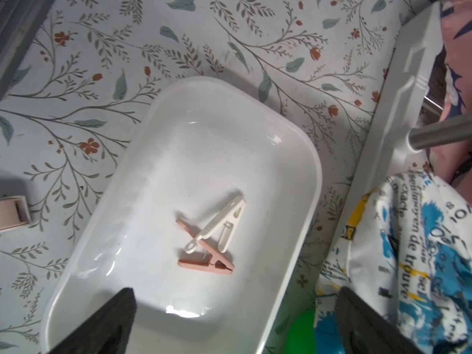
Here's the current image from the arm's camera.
(1) Which direction on screen, down or up, brings the white clothespin to the white tray at (306,151)?
Solution: Up
(2) Horizontally in the photo, is the path from the white clothespin to the white tray at (306,151) to the right or to the left?
Solution: Right
